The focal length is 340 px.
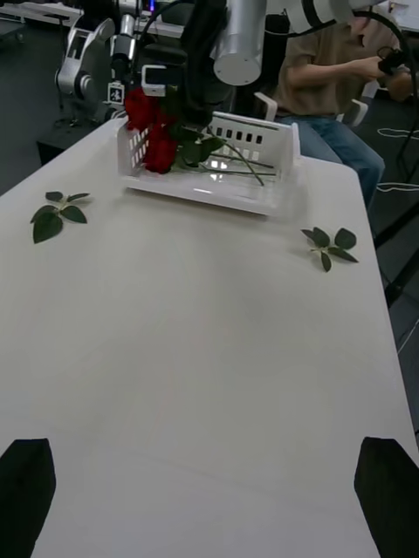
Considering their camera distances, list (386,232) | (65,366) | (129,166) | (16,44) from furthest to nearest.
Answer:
1. (16,44)
2. (386,232)
3. (129,166)
4. (65,366)

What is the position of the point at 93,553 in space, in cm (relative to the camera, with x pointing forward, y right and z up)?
(28.9, -9.7, -23.5)

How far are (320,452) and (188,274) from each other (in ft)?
1.024

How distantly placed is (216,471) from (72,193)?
0.579m

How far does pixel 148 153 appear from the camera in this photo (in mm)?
750

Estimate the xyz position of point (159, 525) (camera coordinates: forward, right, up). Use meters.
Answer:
(0.309, -0.044, -0.225)

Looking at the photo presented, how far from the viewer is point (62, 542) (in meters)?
0.292

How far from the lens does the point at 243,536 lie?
12.21 inches

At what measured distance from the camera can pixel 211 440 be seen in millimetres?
370

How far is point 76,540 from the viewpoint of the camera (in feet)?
0.966

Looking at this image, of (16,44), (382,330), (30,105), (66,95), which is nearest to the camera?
(382,330)

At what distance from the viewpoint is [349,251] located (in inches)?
25.86

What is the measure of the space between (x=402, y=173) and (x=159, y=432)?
3.379 metres

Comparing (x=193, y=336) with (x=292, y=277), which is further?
(x=292, y=277)

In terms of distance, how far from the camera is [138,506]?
0.317 m

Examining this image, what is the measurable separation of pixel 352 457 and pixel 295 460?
0.066 m

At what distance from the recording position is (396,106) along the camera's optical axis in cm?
453.8

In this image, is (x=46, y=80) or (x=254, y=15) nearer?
(x=254, y=15)

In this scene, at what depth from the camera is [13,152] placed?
235.9 centimetres

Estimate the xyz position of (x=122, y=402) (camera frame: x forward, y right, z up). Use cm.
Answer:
(38.9, -9.7, -14.1)

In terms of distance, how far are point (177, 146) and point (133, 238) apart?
0.913 feet

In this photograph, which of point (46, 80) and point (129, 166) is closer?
point (129, 166)

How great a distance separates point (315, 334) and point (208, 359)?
0.545 ft
